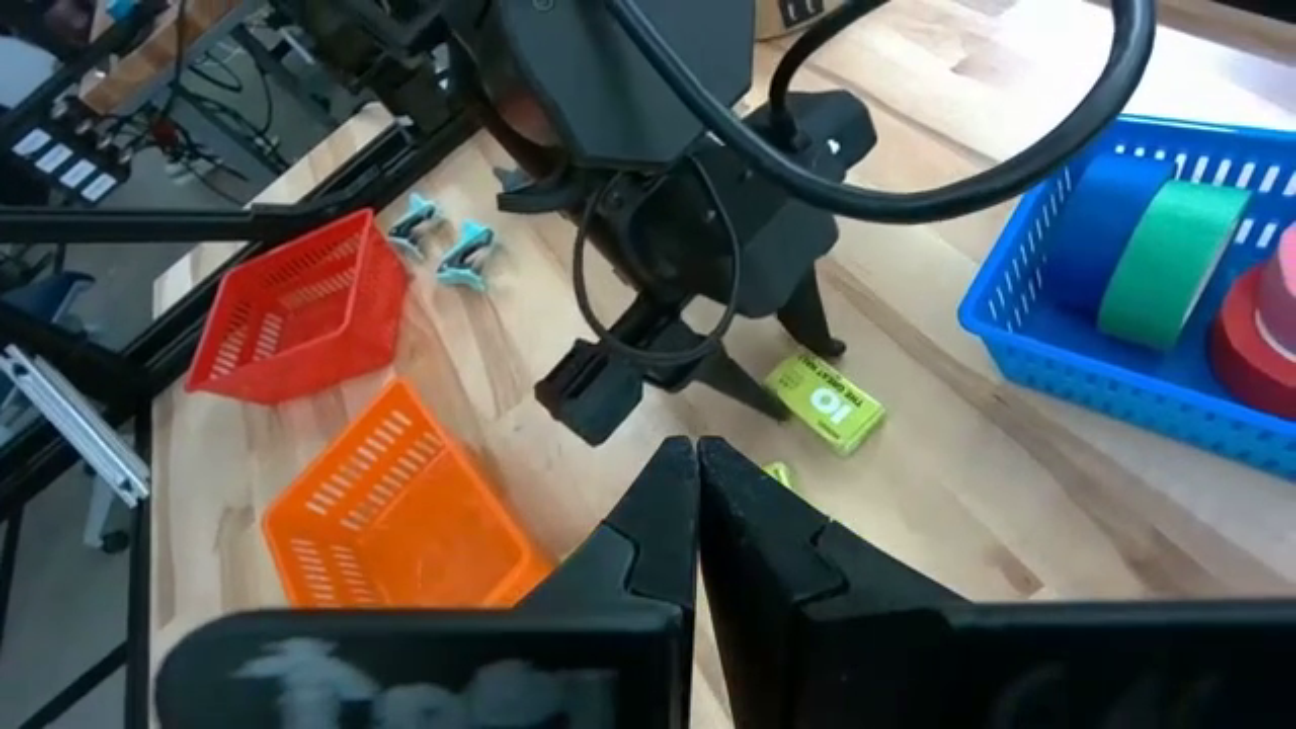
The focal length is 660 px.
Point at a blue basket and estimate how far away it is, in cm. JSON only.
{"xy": [1159, 391], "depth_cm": 21.3}
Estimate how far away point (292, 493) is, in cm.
36.4
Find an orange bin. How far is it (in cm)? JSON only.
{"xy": [393, 533], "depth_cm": 39.3}
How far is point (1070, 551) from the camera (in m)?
0.25
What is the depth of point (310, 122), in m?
2.24
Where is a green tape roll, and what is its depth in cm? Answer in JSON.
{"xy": [1177, 250], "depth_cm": 22.5}
